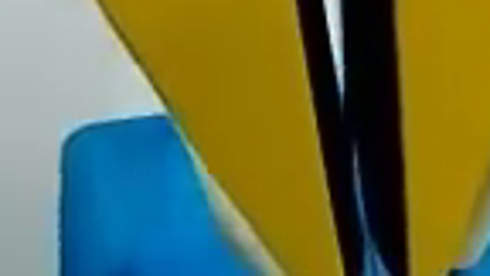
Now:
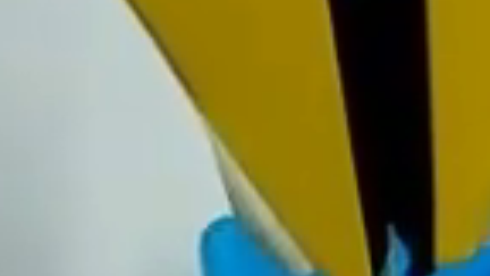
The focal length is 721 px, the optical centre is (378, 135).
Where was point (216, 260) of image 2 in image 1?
[86, 164]
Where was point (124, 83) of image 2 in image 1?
[65, 27]
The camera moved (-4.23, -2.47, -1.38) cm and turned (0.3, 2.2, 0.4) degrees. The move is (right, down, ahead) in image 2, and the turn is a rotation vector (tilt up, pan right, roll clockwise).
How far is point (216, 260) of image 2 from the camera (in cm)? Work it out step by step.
Same point in image 1: (86, 164)
Lens distortion: too large to triangulate
Estimated depth ≈ 18.8 cm
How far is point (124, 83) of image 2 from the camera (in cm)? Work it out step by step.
Same point in image 1: (65, 27)
Lens distortion: too large to triangulate
Estimated depth ≈ 33.1 cm
